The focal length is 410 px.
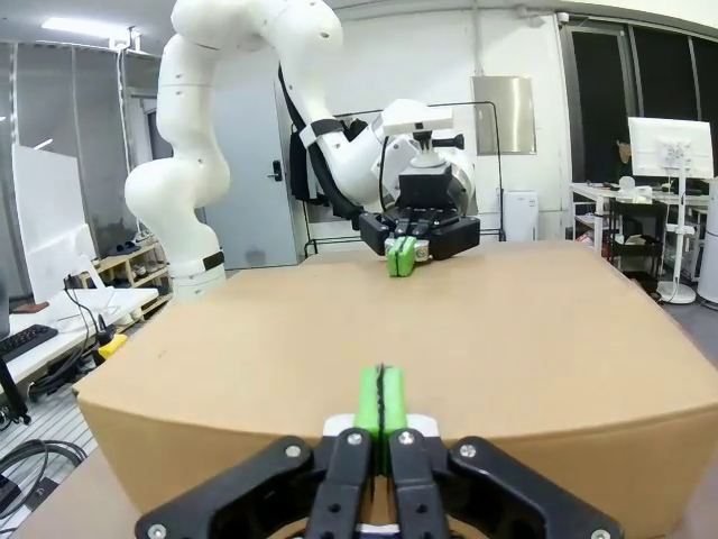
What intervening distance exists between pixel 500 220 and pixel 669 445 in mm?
3910

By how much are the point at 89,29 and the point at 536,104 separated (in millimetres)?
4135

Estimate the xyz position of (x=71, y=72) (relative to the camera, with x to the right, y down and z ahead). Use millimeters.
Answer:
(-2358, -1691, 2352)

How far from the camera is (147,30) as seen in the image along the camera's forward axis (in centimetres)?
274.0

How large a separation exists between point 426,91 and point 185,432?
12.938ft

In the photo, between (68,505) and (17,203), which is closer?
(68,505)

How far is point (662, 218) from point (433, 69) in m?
2.48

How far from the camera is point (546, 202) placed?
12.114ft

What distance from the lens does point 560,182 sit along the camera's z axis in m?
3.60

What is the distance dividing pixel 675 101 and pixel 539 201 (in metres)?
2.13

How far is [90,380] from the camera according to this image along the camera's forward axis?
20.1cm

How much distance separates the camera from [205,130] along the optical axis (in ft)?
2.21

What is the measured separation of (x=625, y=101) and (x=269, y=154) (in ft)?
12.21

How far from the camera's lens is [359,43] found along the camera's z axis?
3518 mm

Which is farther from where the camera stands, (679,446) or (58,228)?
(58,228)

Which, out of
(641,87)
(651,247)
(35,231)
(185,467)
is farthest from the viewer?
(641,87)

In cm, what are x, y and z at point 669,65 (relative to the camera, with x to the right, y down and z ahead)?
(341.2, -233.8, 296.1)

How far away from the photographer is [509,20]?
3.19 metres

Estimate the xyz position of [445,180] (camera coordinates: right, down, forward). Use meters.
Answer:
(0.088, -0.099, 0.387)

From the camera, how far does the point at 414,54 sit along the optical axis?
11.341 feet

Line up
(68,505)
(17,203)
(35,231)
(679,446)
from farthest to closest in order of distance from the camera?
(35,231), (17,203), (68,505), (679,446)

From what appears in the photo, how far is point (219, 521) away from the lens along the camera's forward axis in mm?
79
